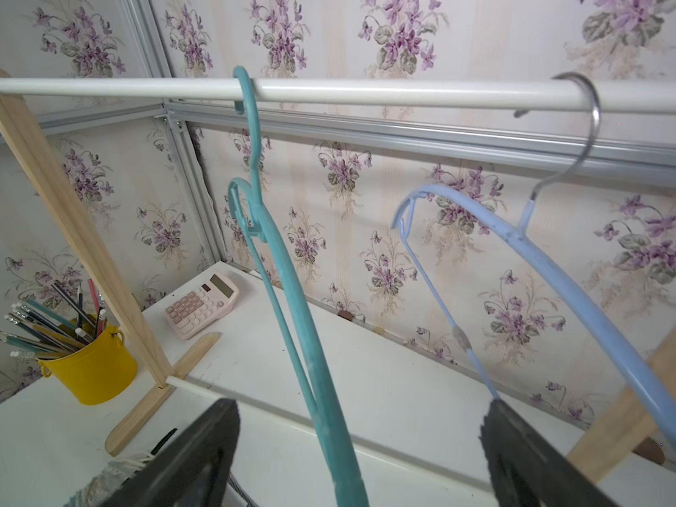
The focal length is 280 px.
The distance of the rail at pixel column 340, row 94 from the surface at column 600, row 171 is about 11.4 inches.
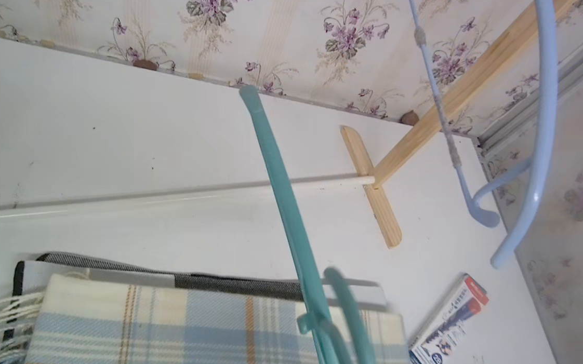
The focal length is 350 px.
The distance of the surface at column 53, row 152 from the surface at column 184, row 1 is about 10.8 inches.
